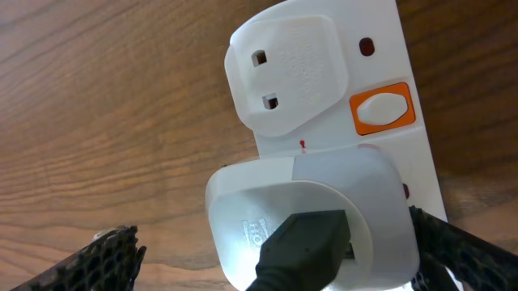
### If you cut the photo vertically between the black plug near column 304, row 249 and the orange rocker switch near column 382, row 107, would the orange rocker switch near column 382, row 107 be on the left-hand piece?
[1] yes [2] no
[2]

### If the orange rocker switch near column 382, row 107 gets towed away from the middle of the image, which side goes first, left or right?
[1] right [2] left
[1]

